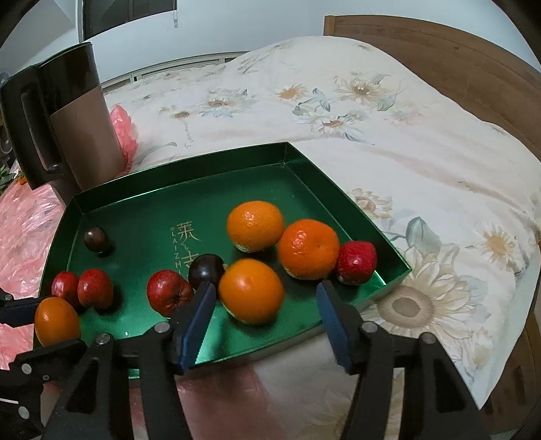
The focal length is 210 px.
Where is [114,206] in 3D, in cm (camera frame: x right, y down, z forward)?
(-19.2, -1.9, 21.3)

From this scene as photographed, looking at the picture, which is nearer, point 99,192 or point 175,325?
point 175,325

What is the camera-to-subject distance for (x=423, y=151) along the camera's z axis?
30.0 centimetres

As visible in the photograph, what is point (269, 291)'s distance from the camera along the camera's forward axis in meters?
0.12

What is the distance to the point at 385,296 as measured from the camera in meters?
0.15

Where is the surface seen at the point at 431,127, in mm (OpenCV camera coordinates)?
(348, -203, 333)

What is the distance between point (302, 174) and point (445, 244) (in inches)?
7.33

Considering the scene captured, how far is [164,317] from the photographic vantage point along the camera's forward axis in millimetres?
129

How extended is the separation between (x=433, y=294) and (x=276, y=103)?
1.586 feet

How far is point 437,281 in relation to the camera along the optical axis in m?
0.14

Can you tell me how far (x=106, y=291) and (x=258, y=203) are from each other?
136mm

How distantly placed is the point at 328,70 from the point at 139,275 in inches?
26.19

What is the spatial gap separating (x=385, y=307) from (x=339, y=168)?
189 millimetres

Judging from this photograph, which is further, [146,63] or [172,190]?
[146,63]

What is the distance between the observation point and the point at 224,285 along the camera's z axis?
123 mm

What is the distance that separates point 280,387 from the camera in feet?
0.33

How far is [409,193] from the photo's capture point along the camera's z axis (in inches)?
9.06

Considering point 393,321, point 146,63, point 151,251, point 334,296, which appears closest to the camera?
point 334,296

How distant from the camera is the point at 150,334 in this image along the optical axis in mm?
64

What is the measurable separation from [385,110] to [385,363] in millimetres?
519

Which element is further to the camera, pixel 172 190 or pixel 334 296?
pixel 172 190

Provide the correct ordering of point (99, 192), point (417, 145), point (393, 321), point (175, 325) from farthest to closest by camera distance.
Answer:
point (417, 145) > point (99, 192) > point (393, 321) > point (175, 325)

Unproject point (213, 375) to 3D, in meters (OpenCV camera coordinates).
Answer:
(-0.035, 0.097, 0.105)
